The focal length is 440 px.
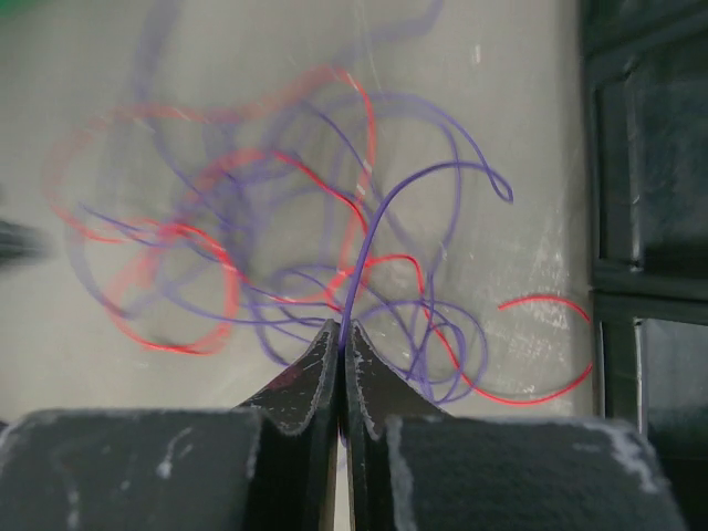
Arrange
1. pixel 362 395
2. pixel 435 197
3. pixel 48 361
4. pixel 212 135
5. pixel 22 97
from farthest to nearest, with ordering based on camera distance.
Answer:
pixel 48 361
pixel 22 97
pixel 212 135
pixel 435 197
pixel 362 395

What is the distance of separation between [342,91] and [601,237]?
0.583ft

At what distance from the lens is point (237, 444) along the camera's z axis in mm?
33

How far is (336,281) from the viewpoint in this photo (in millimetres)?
297

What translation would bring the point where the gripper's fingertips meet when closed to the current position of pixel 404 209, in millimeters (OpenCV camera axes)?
(36, -59, 131)

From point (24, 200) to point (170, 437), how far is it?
0.41m

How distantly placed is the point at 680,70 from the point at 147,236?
0.35 m

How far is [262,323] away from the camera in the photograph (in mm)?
314

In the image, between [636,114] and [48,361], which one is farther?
[48,361]

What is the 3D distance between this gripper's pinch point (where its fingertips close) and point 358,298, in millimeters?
146

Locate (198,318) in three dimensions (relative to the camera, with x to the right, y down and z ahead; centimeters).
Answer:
(-11.7, 3.7, 32.6)

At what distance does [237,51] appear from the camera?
0.29 meters

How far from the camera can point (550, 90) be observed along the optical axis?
0.826 ft

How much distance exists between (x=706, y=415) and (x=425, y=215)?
202 mm

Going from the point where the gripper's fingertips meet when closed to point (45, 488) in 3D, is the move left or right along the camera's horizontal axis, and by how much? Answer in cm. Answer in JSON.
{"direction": "left", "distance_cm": 1.8}

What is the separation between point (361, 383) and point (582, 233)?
0.22 metres

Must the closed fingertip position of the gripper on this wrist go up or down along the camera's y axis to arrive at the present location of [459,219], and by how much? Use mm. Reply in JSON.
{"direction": "up", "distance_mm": 51}

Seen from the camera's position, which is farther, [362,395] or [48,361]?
[48,361]

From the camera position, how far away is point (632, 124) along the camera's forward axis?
20.7 centimetres

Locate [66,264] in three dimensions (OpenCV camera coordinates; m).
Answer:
(-0.234, -0.003, 0.350)

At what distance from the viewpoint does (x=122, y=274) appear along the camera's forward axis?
1.109 feet

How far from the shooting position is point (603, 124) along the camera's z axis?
217 mm

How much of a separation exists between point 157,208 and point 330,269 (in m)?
0.14

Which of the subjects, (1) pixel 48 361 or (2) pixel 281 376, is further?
(1) pixel 48 361

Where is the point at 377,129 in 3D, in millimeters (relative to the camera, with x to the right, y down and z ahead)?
(15, -89, 278)

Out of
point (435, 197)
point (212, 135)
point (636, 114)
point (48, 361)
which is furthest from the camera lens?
point (48, 361)

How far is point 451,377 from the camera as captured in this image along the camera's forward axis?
286 millimetres
